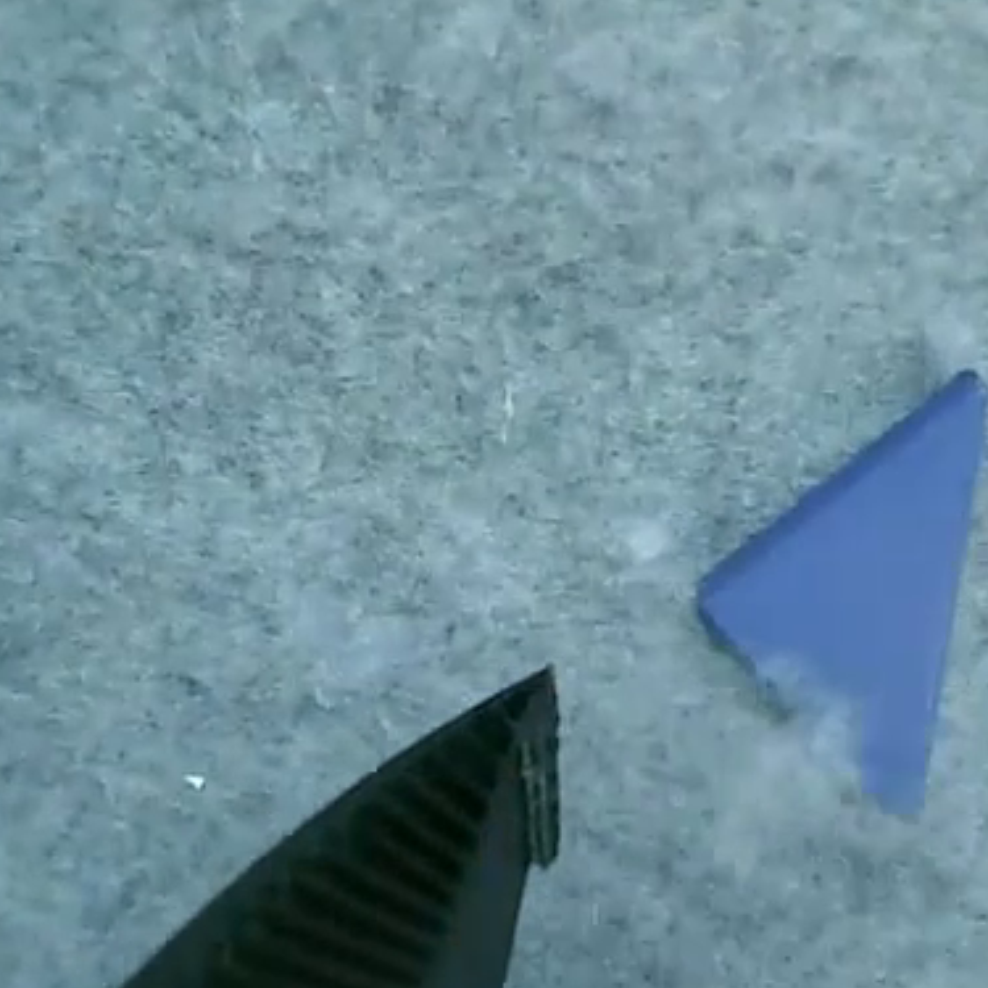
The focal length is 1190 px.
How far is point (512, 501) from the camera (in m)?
0.16
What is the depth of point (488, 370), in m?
0.15
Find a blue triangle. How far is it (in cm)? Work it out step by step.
Location: (865, 583)
Edges: (730, 555), (958, 596)
Apparent size = sqrt((958 - 730)^2 + (596 - 555)^2) = 232 px
Physical size: about 3.2 cm
Distance from the camera = focal length * physical size / apparent size = 1190 * 3.2 / 232 = 16.4 cm
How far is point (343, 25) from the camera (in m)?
0.14
